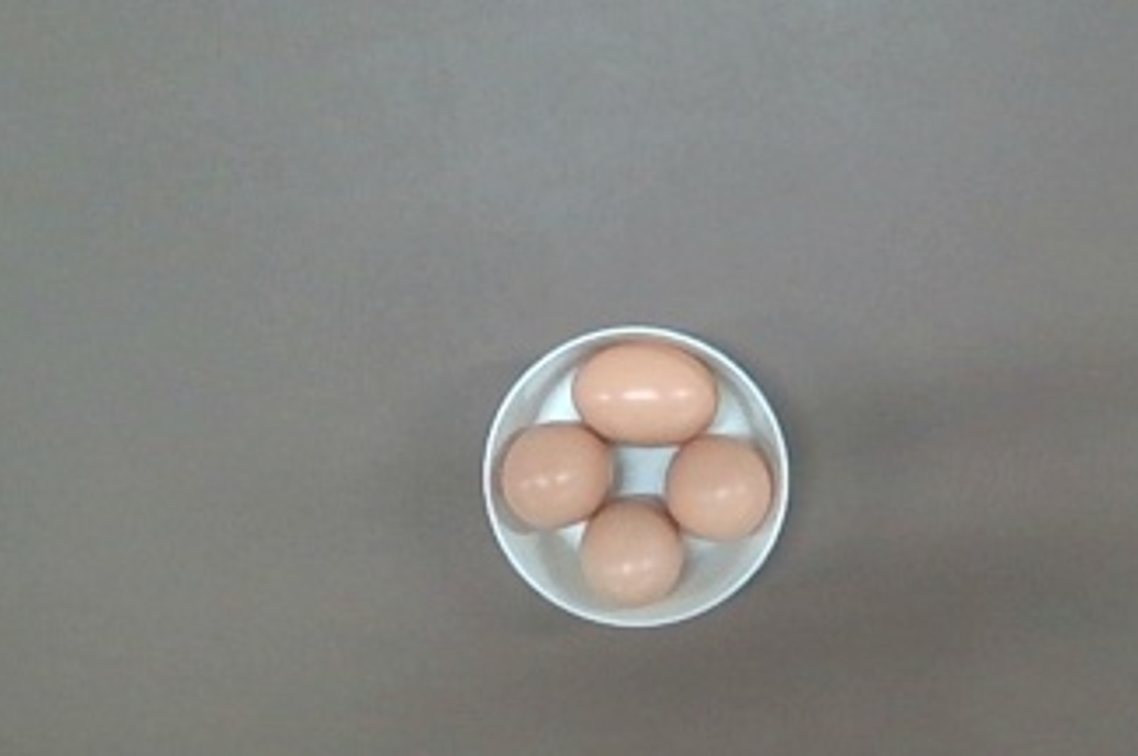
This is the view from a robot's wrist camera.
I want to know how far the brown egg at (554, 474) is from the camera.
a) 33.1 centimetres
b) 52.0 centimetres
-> b
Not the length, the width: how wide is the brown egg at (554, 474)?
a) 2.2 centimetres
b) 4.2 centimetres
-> b
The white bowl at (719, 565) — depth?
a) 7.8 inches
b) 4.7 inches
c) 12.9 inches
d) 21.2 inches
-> d
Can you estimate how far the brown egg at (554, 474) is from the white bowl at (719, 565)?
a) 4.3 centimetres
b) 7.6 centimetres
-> b
